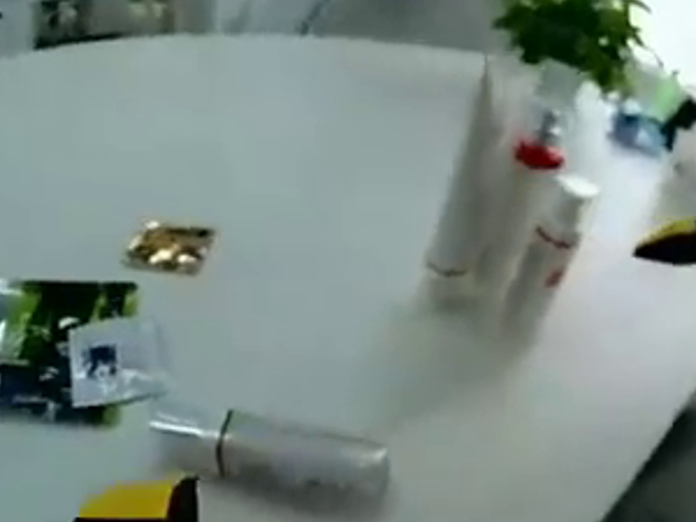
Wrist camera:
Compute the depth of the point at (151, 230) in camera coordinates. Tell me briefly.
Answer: Roughly 39.3 cm from the viewpoint.
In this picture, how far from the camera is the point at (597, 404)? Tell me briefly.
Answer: 30.5 cm or so.
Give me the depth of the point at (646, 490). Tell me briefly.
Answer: Roughly 24.2 cm.
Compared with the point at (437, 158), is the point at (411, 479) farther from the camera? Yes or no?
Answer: no
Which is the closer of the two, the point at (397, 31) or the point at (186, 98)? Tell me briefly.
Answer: The point at (186, 98), by the look of it.
